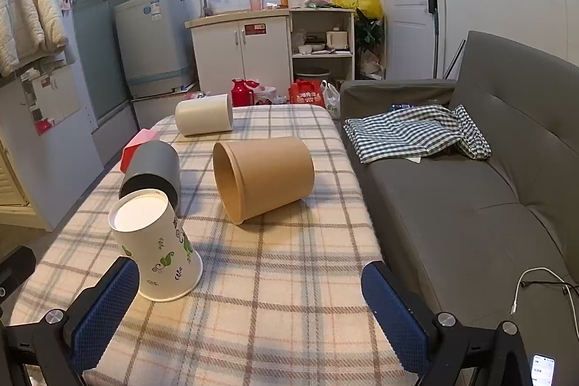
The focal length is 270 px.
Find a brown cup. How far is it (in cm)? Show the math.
Position in the image: (260, 175)
Endpoints: (252, 139), (276, 207)
Apparent span = √((276 - 252)² + (207 - 139)²) = 72 px
Physical span ≈ 7.3 cm
Depth = focal length · physical span / apparent span = 270 · 7.3 / 72 = 27.4 cm
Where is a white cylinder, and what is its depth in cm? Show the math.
Position in the image: (202, 116)
Endpoints: (201, 98), (206, 133)
Apparent span = √((206 - 201)² + (133 - 98)²) = 35 px
Physical span ≈ 6.6 cm
Depth = focal length · physical span / apparent span = 270 · 6.6 / 35 = 50.9 cm
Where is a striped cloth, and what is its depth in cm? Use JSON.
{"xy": [414, 131], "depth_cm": 78.1}
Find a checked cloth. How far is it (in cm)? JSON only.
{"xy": [276, 348], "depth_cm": 16.9}
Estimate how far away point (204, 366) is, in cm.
16.1
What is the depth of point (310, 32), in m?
1.835
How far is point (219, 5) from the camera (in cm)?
188.7
